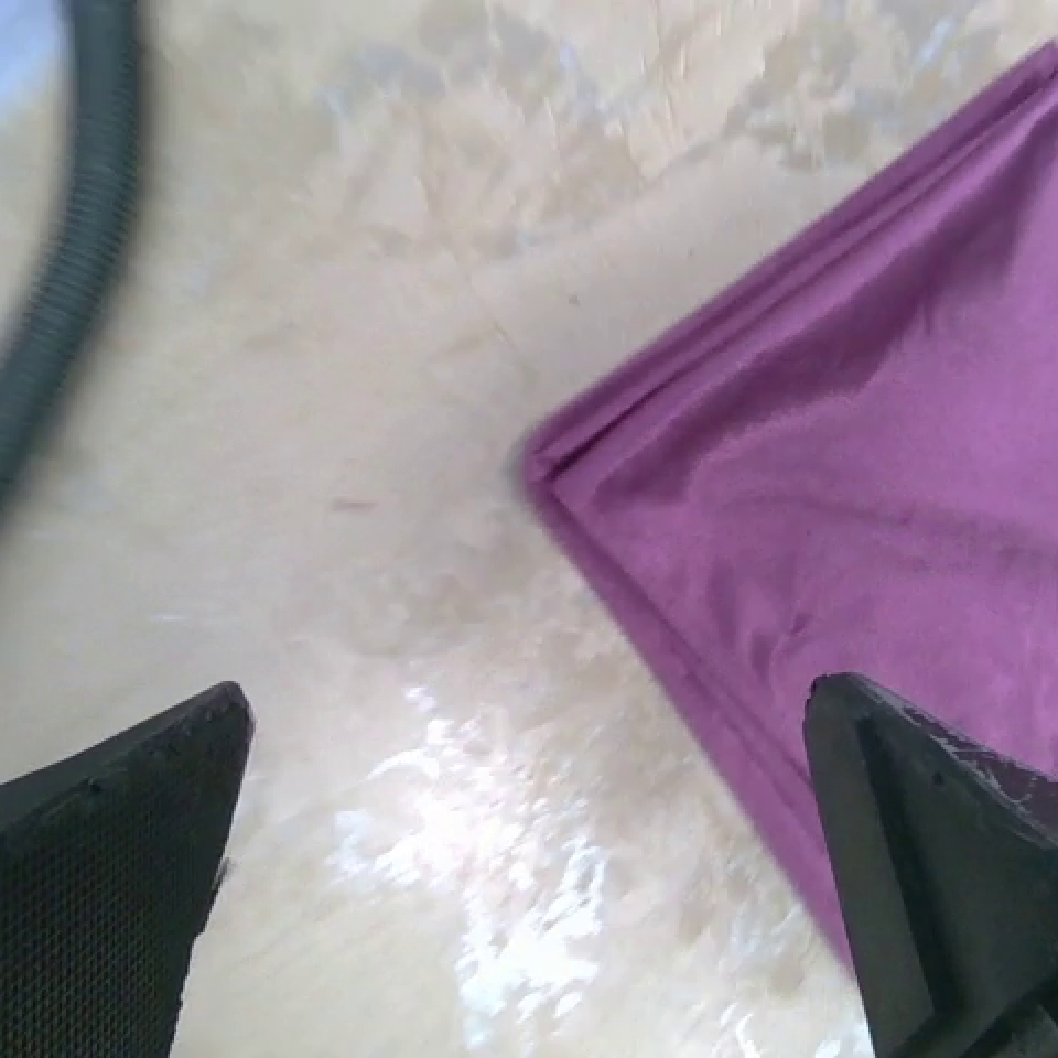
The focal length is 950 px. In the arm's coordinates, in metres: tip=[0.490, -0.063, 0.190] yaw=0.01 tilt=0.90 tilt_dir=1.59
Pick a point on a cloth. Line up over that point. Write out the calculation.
Cloth: at (988, 472)
Going straight down, the gripper lands at: (570, 647)
Gap right in the picture: about 0.146 m
Gap up in the picture: about 0.061 m
Picture right, in the arm's axes = (cos(yaw), sin(yaw)) = (cos(0.01), sin(0.01)) = (1.000, 0.010)
Picture up, in the arm's axes = (-sin(yaw), cos(yaw)) = (-0.010, 1.000)
Move = gap right * picture right + gap up * picture up = 0.146 * (1.000, 0.010) + 0.061 * (-0.010, 1.000) = (0.145, 0.062) m
Target = tip + move = (0.490, -0.063) + (0.145, 0.062) = (0.635, -0.001) m
Length of the move = sqrt(0.145^2 + 0.062^2) = 0.158 m
Lined up before the move (within 0.02 m)? 0.158 >= 0.02, so no
